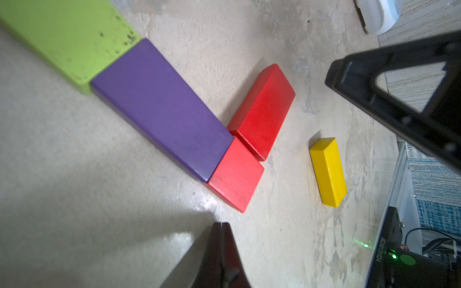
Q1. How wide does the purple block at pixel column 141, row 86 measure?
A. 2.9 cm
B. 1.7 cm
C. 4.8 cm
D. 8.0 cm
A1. A

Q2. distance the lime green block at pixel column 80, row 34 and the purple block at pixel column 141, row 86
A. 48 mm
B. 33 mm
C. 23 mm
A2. C

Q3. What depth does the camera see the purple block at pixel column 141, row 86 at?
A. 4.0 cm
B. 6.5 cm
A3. B

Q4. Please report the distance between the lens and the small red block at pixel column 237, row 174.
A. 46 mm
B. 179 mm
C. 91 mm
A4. C

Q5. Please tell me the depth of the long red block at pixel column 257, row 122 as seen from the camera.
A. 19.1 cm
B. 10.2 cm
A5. B

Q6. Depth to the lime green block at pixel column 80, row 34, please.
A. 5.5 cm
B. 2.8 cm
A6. A

